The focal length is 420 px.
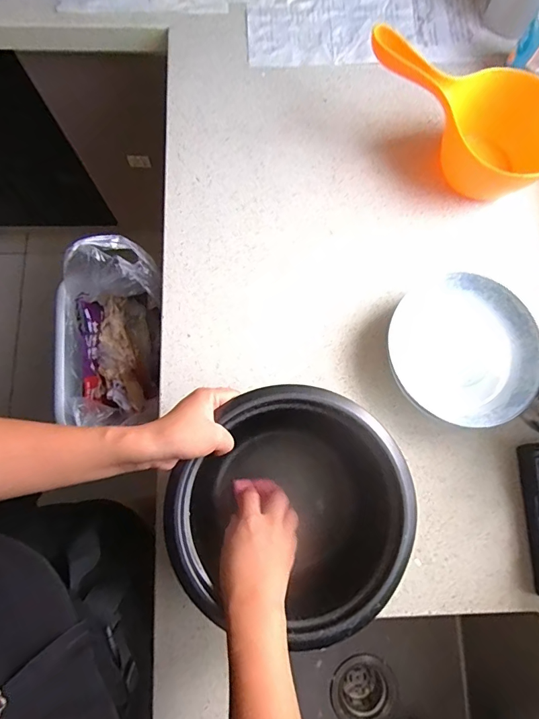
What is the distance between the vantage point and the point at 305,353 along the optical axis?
0.564 m

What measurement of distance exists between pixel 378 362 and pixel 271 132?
378 millimetres

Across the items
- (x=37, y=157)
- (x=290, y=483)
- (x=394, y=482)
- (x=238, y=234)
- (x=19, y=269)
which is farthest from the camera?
(x=19, y=269)

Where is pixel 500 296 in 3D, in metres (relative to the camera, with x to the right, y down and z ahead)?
(0.301, -0.082, 0.555)

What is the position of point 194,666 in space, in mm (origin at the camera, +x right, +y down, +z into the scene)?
(-87, 354, 486)

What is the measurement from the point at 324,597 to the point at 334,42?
0.785 meters

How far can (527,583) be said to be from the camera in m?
0.519

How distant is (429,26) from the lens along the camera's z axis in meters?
0.688

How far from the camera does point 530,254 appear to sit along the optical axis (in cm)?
61.5

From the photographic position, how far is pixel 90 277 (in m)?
0.610

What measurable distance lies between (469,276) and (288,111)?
0.365 m

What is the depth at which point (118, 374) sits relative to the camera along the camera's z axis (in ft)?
2.244

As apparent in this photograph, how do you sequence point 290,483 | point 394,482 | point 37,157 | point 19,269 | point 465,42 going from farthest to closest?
point 19,269 → point 37,157 → point 465,42 → point 290,483 → point 394,482

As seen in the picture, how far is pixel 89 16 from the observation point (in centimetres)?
68.2

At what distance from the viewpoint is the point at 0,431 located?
37.7 cm

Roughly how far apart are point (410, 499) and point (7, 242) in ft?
4.894

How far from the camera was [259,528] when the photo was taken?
412mm

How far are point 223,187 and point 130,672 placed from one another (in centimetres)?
59.2

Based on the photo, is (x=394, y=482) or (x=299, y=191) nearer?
(x=394, y=482)

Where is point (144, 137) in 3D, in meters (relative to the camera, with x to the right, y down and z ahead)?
(-0.285, -0.504, 0.966)

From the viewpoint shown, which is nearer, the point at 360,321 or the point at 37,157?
the point at 360,321

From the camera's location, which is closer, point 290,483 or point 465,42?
point 290,483

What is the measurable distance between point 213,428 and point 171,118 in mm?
501
